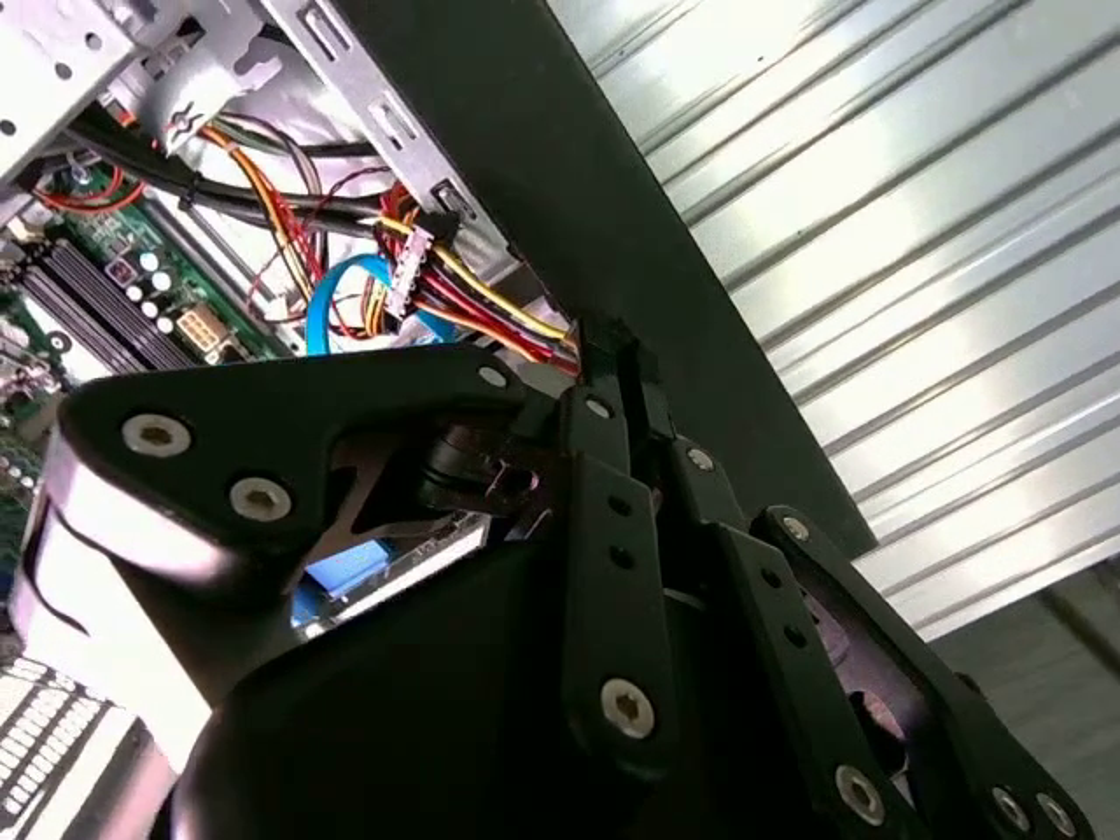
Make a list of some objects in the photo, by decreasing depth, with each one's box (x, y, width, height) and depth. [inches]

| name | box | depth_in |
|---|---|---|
| black RAM slot | [35, 238, 163, 131] | 12.4 |
| black RAM slot | [21, 266, 126, 108] | 12.4 |
| green motherboard | [61, 203, 229, 157] | 12.3 |
| metal drive bracket | [138, 0, 144, 154] | 9.6 |
| blue cable | [306, 254, 86, 103] | 7.5 |
| white cable connector | [385, 228, 49, 92] | 6.4 |
| metal drive bracket | [0, 0, 138, 180] | 5.9 |

